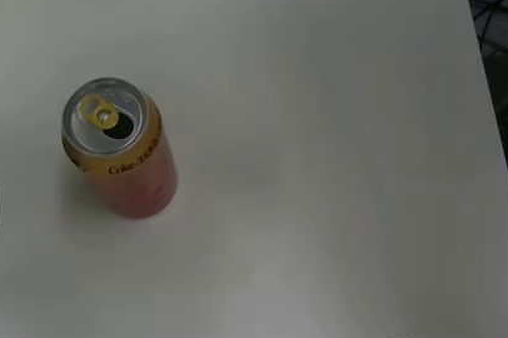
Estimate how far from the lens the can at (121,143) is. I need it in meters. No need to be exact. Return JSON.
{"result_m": 0.30}
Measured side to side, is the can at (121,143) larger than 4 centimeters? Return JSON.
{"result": true}
